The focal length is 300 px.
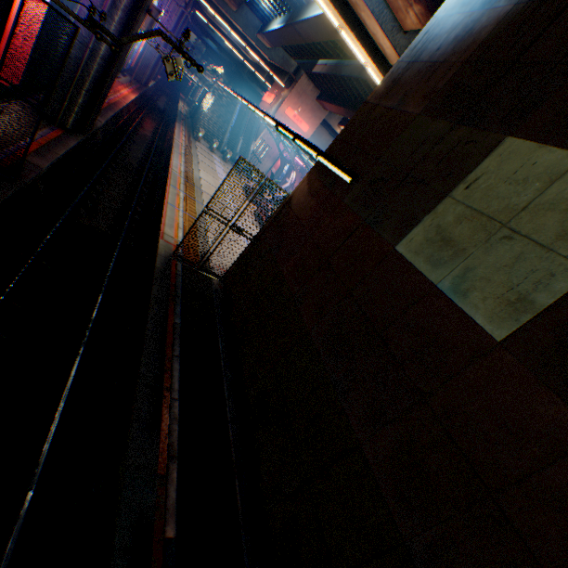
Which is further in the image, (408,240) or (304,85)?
(304,85)

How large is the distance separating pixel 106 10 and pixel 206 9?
4651 centimetres

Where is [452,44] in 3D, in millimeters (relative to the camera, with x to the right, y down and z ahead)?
(4750, -6794, 8509)

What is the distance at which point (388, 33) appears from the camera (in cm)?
1480

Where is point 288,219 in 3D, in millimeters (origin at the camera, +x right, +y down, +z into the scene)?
(143, -2491, 11416)

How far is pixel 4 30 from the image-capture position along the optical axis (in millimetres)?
7405

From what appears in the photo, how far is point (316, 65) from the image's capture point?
39962 mm

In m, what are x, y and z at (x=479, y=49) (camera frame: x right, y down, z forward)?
(4.94, -5.95, 7.64)

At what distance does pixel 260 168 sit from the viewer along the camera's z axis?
48029mm

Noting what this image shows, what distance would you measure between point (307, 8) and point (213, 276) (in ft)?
79.1

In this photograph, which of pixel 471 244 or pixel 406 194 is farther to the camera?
pixel 406 194

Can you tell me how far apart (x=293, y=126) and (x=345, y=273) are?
44753 millimetres

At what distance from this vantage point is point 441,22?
933 centimetres

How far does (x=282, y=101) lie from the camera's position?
44.1 m

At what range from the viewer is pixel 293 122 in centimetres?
4521

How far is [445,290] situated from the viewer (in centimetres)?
566

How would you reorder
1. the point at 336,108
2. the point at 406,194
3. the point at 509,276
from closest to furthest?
the point at 509,276
the point at 406,194
the point at 336,108

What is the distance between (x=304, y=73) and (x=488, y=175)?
150 feet

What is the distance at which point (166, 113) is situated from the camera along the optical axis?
40.6 meters

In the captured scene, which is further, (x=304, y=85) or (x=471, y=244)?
(x=304, y=85)

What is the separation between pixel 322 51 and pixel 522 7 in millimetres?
28846

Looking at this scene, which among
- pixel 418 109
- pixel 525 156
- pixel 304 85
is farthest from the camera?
pixel 304 85

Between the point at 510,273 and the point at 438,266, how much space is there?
122 cm
